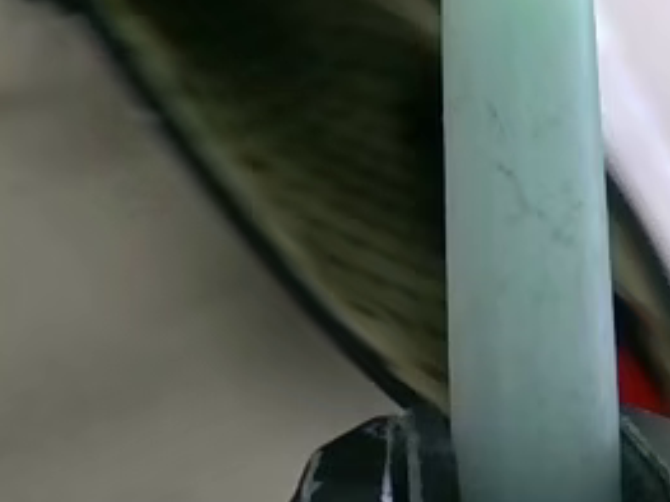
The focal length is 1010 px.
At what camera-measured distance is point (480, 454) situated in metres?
0.080

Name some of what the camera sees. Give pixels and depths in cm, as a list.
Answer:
- highlighter (523,345): 8.2 cm

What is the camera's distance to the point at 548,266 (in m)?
0.084

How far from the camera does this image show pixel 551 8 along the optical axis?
9.2 centimetres

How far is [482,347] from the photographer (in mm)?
83

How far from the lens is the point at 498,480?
79 mm

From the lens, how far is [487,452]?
0.261ft
